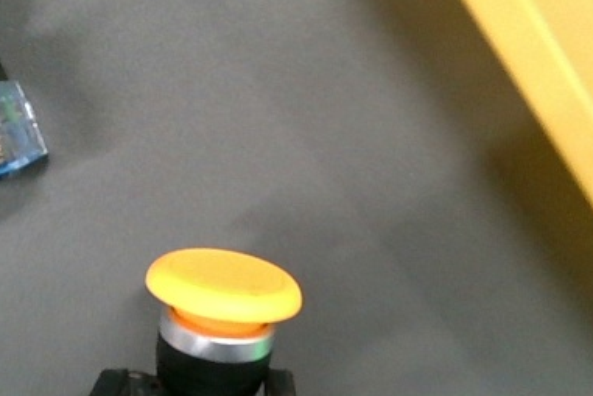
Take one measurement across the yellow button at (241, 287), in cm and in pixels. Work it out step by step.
Actual size ~ 3.9 cm
Edge pixels: (146, 280), (301, 292)
Size in pixels = sqrt((301 - 146)**2 + (292 - 280)**2) = 155 px
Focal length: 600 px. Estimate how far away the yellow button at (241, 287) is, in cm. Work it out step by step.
Depth = focal length * actual size / size in pixels = 600 * 3.9 / 155 = 15.1 cm
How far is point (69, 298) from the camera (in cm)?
19.5
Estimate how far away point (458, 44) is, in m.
0.190
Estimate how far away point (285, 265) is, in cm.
20.0
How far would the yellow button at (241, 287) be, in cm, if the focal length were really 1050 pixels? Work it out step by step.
Depth = focal length * actual size / size in pixels = 1050 * 3.9 / 155 = 26.4 cm
